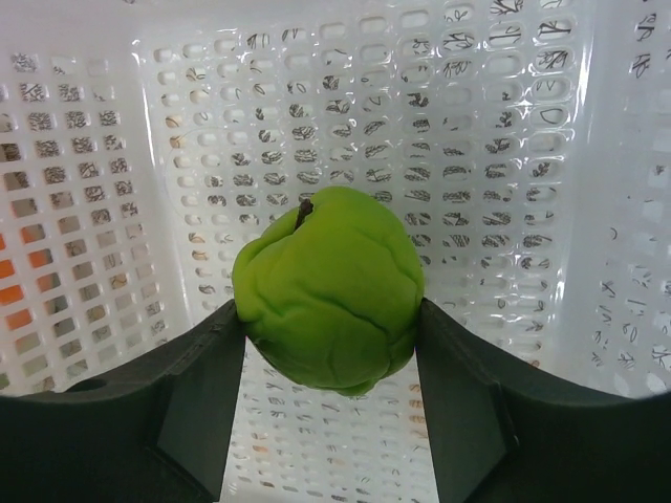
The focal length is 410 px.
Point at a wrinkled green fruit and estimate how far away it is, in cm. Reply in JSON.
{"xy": [329, 288], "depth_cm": 12.1}
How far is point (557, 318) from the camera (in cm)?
17.5
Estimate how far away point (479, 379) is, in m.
0.082
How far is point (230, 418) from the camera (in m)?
0.123
